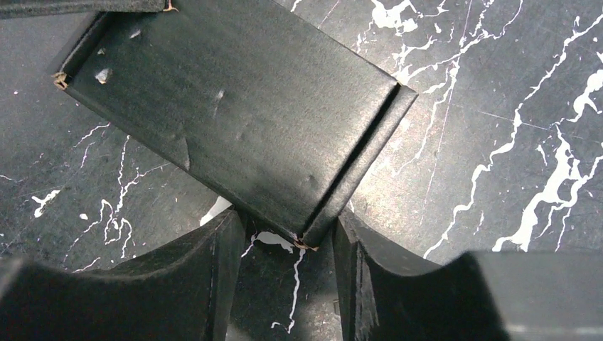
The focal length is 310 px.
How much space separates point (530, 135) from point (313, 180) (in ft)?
0.420

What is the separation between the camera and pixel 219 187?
12.4 centimetres

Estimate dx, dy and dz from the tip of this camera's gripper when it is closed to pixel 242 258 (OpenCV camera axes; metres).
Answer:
(-0.022, 0.024, 0.003)

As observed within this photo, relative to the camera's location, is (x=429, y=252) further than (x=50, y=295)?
Yes

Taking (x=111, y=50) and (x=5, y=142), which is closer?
(x=111, y=50)

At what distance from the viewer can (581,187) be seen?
0.167 m

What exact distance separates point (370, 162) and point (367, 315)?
2.66 inches

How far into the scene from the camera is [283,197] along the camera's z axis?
0.125m

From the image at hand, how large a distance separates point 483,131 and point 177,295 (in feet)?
0.542

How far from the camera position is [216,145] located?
0.124m

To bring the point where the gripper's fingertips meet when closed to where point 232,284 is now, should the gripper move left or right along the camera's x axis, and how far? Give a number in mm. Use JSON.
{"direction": "left", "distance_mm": 20}

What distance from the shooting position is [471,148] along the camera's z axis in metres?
0.163

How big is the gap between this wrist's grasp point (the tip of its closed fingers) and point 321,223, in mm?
29

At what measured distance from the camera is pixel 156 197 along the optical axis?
15.0 cm

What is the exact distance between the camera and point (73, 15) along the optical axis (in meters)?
0.149

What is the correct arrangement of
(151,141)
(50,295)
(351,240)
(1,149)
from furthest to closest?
(1,149) > (151,141) > (351,240) > (50,295)

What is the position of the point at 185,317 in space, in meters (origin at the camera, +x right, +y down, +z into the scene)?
(-0.028, 0.034, 0.073)

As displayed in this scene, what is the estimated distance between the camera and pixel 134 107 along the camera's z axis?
122 mm

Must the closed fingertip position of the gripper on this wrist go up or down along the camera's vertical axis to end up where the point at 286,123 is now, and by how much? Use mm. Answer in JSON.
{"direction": "up", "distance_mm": 38}

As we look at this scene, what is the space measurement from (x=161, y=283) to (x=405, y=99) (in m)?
0.112

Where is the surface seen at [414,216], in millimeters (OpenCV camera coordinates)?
(59, 22, 160)

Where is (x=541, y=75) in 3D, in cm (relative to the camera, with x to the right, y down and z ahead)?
(13.1, -5.4, 16.7)

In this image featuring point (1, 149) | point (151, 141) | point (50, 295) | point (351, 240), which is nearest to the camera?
point (50, 295)

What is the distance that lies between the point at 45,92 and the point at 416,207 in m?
0.193

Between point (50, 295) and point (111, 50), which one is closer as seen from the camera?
point (50, 295)

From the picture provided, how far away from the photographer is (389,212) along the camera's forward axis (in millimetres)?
159

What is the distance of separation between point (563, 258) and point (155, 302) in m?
0.064
